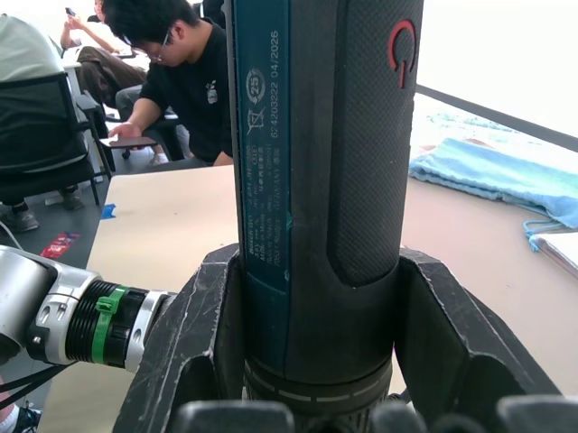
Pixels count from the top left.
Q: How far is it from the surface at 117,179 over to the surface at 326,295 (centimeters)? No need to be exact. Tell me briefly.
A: Close to 64 centimetres.
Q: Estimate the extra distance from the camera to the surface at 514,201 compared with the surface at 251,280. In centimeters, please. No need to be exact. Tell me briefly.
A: Just about 48 centimetres.
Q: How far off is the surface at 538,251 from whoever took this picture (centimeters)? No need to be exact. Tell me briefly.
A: Looks like 46 centimetres.
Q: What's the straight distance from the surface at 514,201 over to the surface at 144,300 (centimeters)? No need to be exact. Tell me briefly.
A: Straight line: 55 centimetres.
